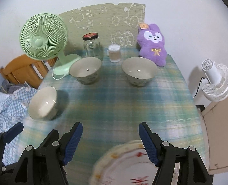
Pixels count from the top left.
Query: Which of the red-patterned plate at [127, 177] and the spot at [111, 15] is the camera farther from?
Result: the spot at [111, 15]
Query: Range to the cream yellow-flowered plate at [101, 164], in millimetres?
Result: 171 millimetres
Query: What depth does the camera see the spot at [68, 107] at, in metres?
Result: 0.315 metres
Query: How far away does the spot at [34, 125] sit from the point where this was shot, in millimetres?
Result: 272 millimetres
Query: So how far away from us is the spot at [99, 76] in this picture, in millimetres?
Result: 404 millimetres
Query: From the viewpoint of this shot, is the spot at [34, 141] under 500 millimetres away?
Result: yes
